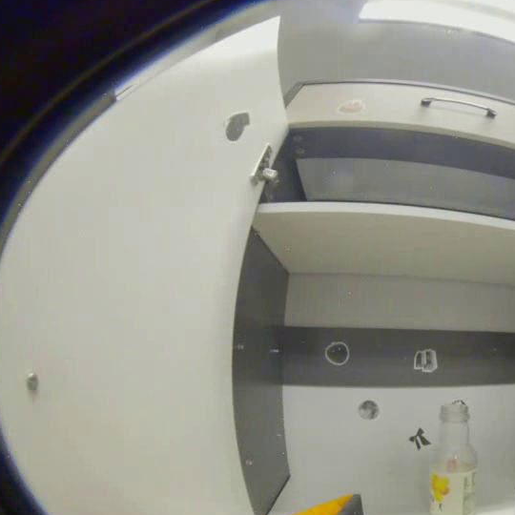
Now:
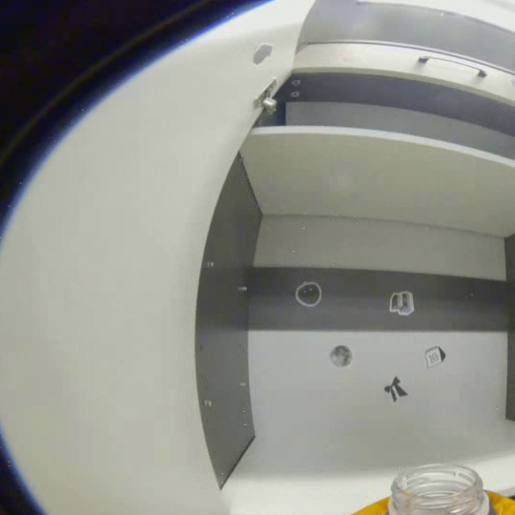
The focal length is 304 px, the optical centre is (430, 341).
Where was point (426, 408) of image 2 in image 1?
[449, 456]
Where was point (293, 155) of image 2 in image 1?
[306, 230]
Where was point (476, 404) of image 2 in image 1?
[496, 452]
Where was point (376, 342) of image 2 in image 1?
[401, 397]
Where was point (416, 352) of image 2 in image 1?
[440, 405]
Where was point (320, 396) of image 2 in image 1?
[349, 445]
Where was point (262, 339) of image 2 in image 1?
[295, 393]
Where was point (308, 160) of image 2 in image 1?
[322, 234]
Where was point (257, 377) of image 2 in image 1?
[292, 427]
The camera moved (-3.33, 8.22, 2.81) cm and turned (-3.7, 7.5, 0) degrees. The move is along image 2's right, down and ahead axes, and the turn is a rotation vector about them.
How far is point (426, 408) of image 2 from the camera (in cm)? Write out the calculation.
Match in image 1: (449, 456)
Lens distortion: too large to triangulate
Depth ≈ 56.7 cm
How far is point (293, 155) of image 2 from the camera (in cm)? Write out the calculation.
Match in image 1: (306, 230)
Lens distortion: too large to triangulate
Depth ≈ 29.8 cm
